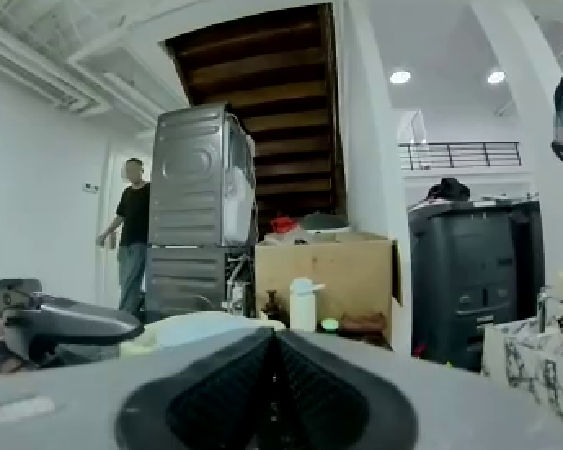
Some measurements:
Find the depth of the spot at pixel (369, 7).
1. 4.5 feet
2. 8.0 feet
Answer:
1
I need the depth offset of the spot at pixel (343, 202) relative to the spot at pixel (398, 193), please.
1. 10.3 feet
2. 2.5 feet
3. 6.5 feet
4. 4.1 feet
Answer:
3
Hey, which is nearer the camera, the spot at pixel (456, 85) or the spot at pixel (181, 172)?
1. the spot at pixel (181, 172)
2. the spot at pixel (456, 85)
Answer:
1
